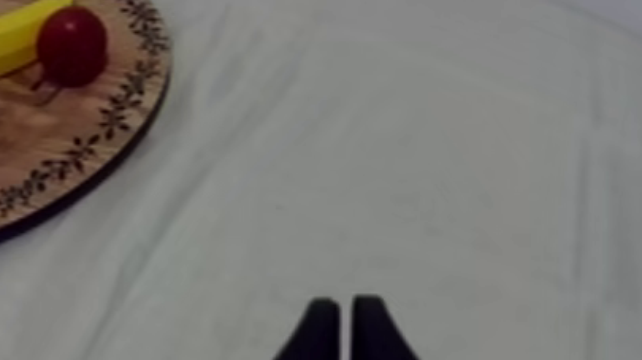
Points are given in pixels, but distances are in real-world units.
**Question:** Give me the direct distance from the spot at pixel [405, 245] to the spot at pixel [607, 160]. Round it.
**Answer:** 19 centimeters.

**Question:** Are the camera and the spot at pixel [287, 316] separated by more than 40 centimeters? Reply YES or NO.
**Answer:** NO.

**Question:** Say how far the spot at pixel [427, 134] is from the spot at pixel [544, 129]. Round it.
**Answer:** 10 centimeters.

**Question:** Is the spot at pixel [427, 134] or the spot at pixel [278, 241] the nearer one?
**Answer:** The spot at pixel [278, 241].

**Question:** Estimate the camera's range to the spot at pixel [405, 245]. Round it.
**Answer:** 34 centimeters.

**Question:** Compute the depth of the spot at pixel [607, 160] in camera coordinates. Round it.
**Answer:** 43 centimeters.

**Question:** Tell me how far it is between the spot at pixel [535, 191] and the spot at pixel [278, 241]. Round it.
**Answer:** 18 centimeters.

